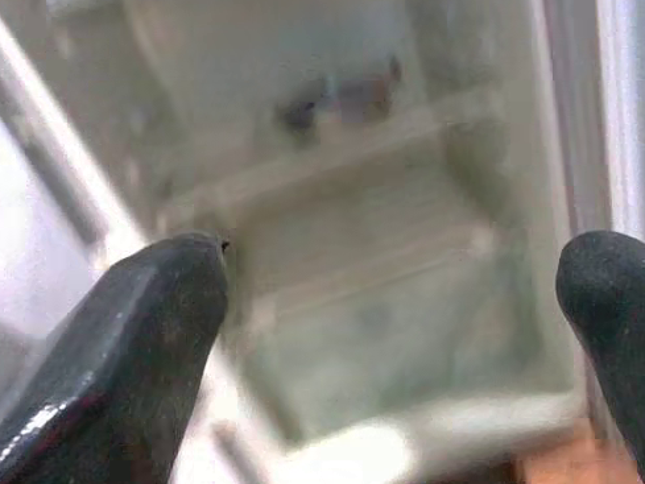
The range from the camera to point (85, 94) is 48 cm.
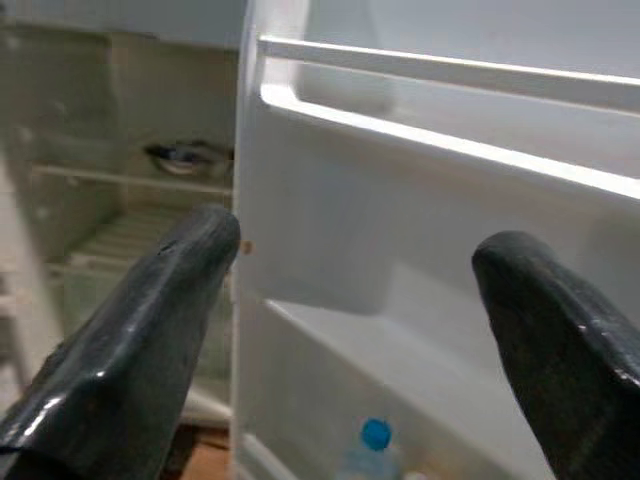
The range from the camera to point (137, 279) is 7 cm.
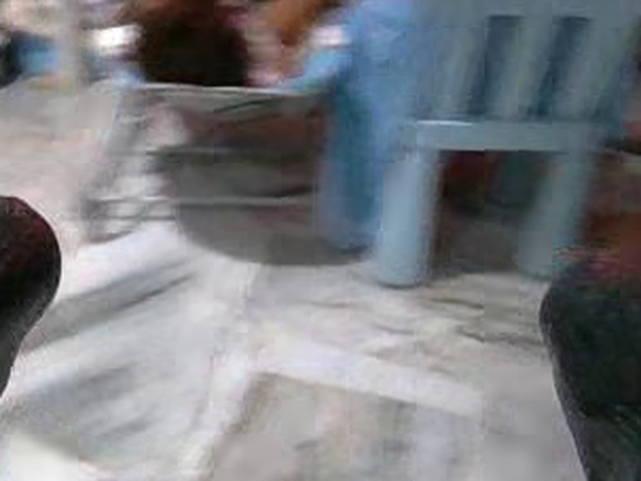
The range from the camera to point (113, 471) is 104 cm.
